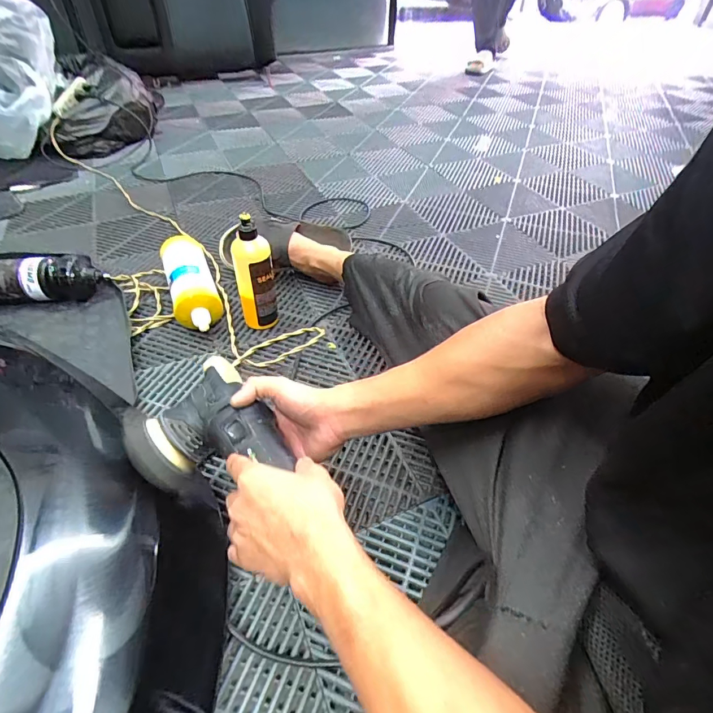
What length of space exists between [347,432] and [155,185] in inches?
42.58

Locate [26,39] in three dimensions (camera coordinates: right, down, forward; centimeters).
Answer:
(-96.2, -92.5, 122.7)

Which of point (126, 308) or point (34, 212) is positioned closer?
point (126, 308)

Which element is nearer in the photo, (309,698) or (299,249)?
(309,698)

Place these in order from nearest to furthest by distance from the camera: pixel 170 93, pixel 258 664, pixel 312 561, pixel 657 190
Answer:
pixel 312 561
pixel 258 664
pixel 657 190
pixel 170 93

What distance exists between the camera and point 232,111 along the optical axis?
1668 mm

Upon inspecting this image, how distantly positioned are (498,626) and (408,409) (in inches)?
7.60

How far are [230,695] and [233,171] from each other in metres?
1.23

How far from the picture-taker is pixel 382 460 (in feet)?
1.96

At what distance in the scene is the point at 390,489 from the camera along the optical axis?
1.877 feet

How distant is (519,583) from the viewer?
0.34m

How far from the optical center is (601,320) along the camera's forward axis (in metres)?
0.32

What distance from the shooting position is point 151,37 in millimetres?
1593

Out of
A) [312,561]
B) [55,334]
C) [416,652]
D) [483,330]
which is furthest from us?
[55,334]

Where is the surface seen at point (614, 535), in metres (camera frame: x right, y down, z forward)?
(0.182, 0.127, 0.297)

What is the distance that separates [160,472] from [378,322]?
0.34 m

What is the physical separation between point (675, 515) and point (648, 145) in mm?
1677

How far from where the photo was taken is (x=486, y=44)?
2.09 metres

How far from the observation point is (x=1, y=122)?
48.07 inches

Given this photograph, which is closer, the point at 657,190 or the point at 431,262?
the point at 431,262

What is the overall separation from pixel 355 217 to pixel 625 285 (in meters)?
0.87

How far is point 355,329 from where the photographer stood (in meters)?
0.78

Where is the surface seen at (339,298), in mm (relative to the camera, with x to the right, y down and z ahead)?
(-34, -118, 849)
